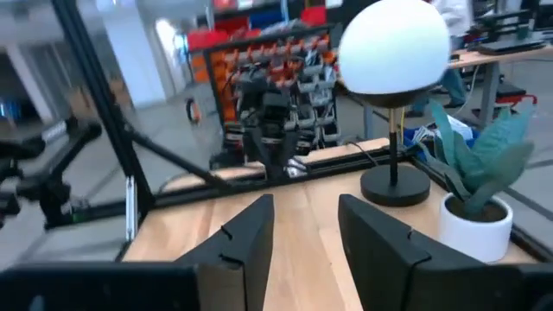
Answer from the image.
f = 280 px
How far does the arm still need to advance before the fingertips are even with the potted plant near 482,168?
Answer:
25.9cm
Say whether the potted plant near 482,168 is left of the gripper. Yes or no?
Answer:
no
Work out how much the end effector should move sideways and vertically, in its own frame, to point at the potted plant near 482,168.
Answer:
right: 27.3cm and down: 9.4cm
